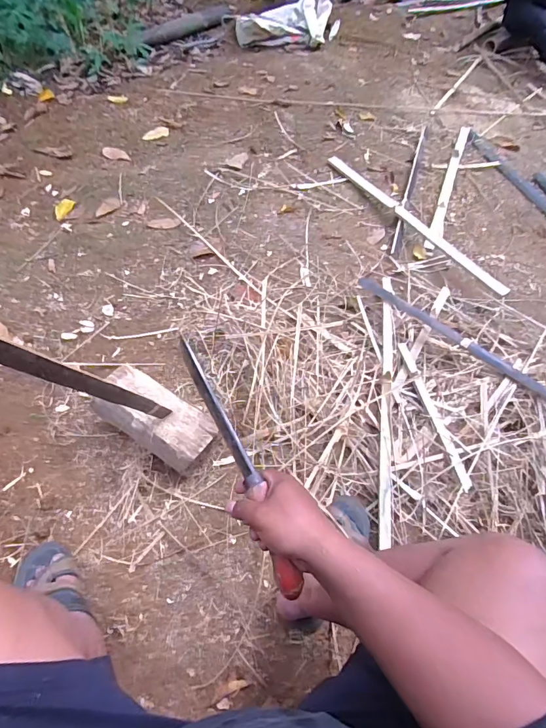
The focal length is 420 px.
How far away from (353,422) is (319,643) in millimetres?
450

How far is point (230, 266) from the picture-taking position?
127.5 centimetres

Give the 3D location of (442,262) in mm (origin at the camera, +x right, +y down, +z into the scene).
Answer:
(554, -334, 1360)

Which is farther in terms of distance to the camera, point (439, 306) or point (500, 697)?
point (439, 306)

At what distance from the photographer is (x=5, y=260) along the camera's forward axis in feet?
4.048

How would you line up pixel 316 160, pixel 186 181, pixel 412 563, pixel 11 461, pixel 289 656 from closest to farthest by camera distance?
pixel 412 563
pixel 289 656
pixel 11 461
pixel 186 181
pixel 316 160

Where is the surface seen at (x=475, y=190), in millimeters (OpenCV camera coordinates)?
(803, -686, 1644)

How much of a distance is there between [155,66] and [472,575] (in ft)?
8.277

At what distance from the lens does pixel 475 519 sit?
91.8cm

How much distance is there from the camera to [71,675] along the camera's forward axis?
383 mm

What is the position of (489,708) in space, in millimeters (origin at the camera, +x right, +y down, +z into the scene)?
(158, 251, 302)

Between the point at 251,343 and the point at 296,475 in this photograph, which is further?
the point at 251,343

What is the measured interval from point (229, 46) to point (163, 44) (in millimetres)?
359

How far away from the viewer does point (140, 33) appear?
2200 millimetres

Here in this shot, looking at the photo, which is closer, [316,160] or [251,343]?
[251,343]

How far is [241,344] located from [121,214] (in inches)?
27.24

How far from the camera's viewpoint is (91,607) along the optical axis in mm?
764

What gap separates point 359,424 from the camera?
0.988 m

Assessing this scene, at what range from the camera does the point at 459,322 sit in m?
1.221

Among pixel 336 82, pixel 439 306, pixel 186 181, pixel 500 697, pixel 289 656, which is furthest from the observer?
pixel 336 82

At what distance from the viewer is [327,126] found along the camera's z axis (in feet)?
5.974

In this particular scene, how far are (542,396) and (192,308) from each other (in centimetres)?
93.8

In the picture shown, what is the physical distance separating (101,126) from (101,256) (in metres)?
0.769
